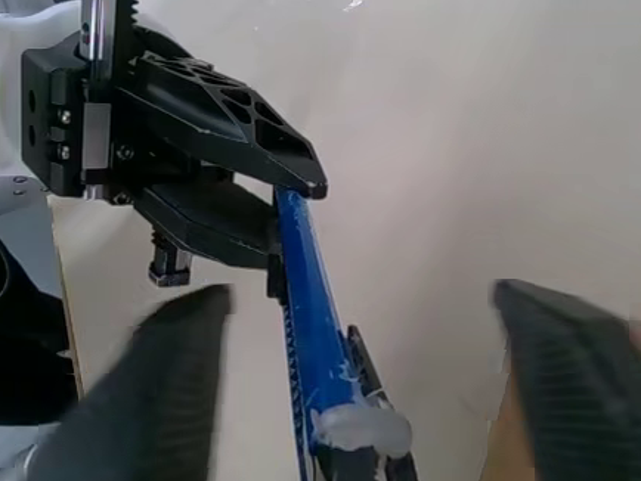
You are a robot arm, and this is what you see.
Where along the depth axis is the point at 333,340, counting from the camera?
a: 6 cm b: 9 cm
b
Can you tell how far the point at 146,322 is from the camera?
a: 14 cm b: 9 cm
b
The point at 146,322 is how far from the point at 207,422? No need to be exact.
2 cm
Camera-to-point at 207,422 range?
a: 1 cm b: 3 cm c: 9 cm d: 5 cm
c
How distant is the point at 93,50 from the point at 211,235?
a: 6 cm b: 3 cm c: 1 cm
a
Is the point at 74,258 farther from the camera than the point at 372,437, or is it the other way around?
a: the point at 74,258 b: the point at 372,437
a
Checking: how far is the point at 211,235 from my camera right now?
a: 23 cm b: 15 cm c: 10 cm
b
